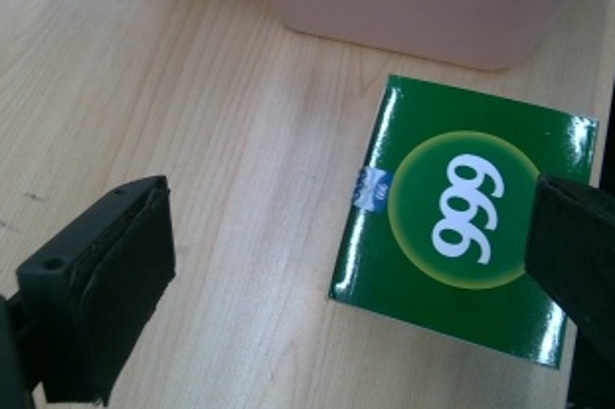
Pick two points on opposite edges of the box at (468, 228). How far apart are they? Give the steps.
True span: about 8.2 cm
Endpoints: (443, 331), (501, 99)
Span in the image = sqrt((501 - 443)^2 + (331 - 99)^2) = 239 px
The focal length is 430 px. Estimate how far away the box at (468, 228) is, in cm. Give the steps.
Depth = focal length * true span / span in the image = 430 * 8.2 / 239 = 14.8 cm
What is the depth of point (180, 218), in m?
0.23
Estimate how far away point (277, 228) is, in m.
0.23
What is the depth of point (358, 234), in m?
0.15
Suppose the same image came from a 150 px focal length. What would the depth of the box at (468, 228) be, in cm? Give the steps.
Depth = focal length * true span / span in the image = 150 * 8.2 / 239 = 5.1 cm
